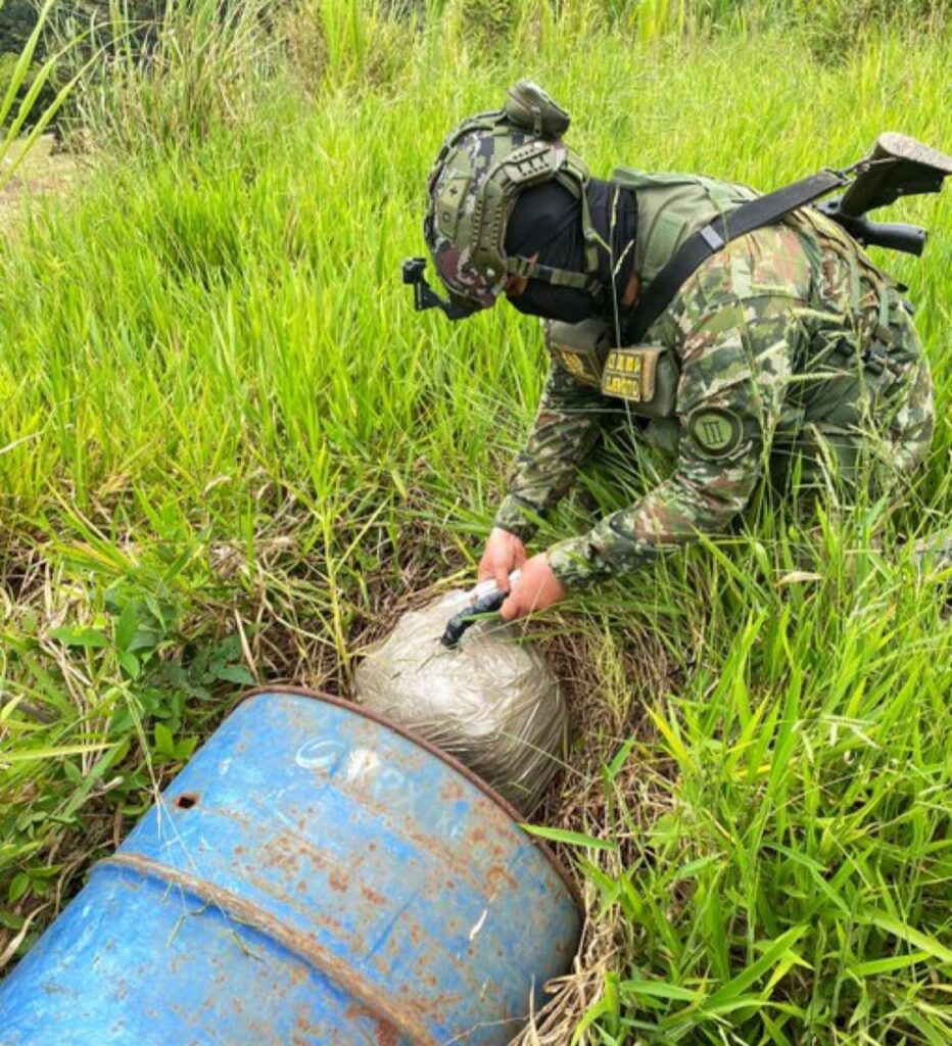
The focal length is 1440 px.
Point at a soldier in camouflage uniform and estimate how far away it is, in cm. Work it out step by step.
Position in the image: (693, 373)
Edge pixels: (429, 214), (906, 473)
Size in pixels = sqrt((906 - 429)**2 + (473 - 214)**2) = 543 px
Actual size ~ 79.0 cm
Distance = focal length * actual size / size in pixels = 1440 * 79.0 / 543 = 209.5 cm
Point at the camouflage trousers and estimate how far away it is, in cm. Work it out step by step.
Position in the image: (858, 413)
Edge pixels: (799, 488), (918, 338)
Size in pixels = sqrt((918 - 799)**2 + (488 - 338)**2) = 191 px
Actual size ~ 29.1 cm
Distance = focal length * actual size / size in pixels = 1440 * 29.1 / 191 = 219.4 cm
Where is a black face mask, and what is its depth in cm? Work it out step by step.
Position in the image: (566, 246)
Edge pixels: (550, 318), (591, 179)
Size in pixels = sqrt((591 - 550)**2 + (318 - 179)**2) = 145 px
Actual size ~ 21.1 cm
Distance = focal length * actual size / size in pixels = 1440 * 21.1 / 145 = 209.5 cm
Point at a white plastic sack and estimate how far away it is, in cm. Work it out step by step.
Position in the image: (471, 698)
Edge pixels: (389, 635), (557, 763)
Size in pixels = sqrt((557 - 389)**2 + (763 - 635)**2) = 211 px
Actual size ~ 30.8 cm
Distance = focal length * actual size / size in pixels = 1440 * 30.8 / 211 = 210.2 cm
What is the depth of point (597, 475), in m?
2.40
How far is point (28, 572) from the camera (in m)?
2.34
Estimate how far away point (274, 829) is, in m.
1.81
